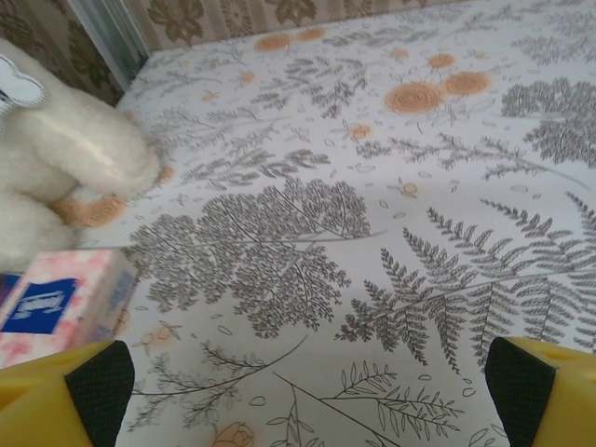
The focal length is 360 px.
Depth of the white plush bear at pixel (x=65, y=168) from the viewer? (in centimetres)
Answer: The camera is 23.4 cm from the white plush bear at pixel (x=65, y=168).
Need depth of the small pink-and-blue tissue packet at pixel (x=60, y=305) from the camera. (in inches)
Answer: Somewhere near 6.9 in.
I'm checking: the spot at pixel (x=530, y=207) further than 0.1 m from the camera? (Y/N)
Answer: Y
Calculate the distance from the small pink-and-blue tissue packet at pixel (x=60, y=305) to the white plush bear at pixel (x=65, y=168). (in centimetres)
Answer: Around 10.4 cm, point to point.
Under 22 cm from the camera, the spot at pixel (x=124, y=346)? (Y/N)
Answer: Y
